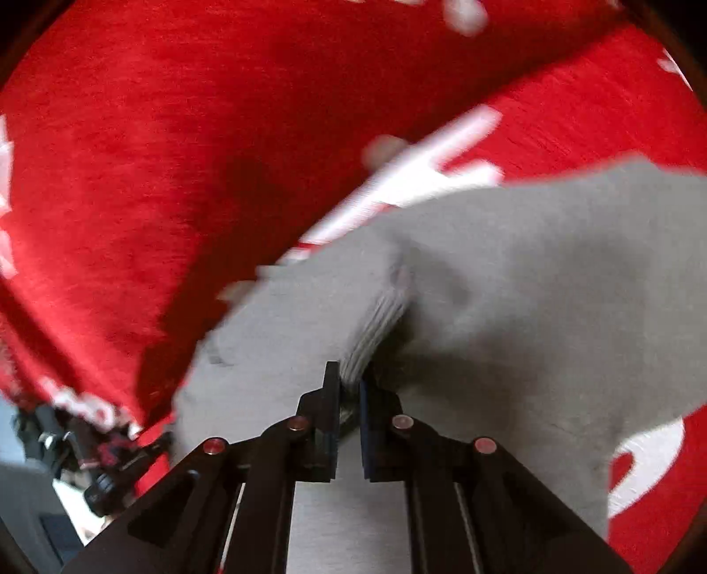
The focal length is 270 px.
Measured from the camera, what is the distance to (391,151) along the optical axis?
0.190 m

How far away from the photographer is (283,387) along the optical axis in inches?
7.44

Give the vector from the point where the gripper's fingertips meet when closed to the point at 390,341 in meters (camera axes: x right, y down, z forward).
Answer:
(0.022, -0.015, 0.019)

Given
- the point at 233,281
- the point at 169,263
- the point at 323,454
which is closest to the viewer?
the point at 323,454

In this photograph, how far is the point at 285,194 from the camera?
7.33 inches

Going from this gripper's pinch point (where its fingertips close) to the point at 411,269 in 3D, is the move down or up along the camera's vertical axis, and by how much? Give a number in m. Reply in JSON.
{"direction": "up", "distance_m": 0.055}

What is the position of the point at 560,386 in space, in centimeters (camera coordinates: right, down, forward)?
(9.6, 3.9, 9.2)

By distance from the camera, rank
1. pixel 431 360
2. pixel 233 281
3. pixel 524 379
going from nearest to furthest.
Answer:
pixel 524 379 < pixel 431 360 < pixel 233 281

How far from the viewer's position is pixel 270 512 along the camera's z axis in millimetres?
46

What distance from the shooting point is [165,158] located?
0.403ft

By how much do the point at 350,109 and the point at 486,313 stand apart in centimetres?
14.9

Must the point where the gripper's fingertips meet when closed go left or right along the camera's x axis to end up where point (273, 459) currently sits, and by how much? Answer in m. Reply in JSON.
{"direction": "left", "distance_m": 0.022}

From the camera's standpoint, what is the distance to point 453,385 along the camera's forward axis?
12.2 centimetres

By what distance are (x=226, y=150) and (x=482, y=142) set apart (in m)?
0.169

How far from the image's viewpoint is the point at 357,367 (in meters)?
0.123

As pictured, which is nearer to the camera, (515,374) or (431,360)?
(515,374)

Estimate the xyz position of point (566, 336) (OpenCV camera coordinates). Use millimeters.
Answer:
(101, 16, 96)

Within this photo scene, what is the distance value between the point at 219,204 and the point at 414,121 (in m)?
0.154

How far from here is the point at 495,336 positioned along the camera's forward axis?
0.117 m

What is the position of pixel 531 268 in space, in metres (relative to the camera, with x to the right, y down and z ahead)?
(0.090, -0.016, 0.112)

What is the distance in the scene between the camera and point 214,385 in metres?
0.254

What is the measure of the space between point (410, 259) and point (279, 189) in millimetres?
105

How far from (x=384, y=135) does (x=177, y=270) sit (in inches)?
7.65

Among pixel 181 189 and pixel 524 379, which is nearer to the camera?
pixel 524 379

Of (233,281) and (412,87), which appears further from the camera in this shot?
(233,281)

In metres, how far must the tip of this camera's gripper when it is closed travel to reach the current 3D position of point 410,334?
0.040

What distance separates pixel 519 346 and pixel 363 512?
0.133 meters
